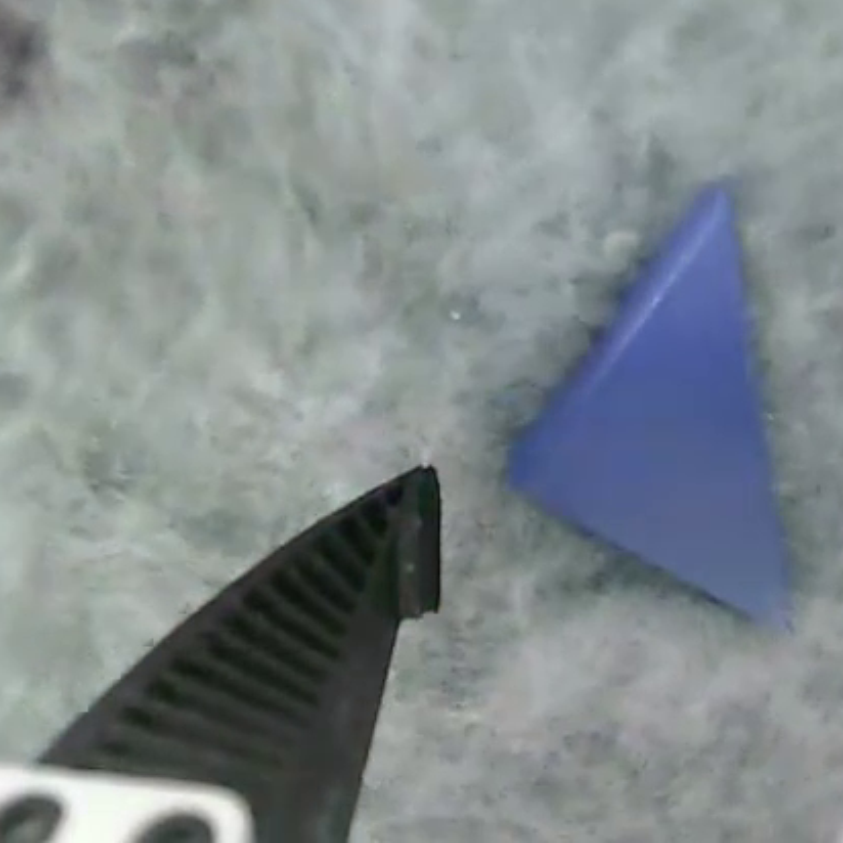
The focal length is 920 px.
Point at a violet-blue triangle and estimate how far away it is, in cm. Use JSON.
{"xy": [663, 422], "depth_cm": 11.9}
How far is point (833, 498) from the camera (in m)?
0.132
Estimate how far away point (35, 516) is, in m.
0.130
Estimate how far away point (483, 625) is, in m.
0.140
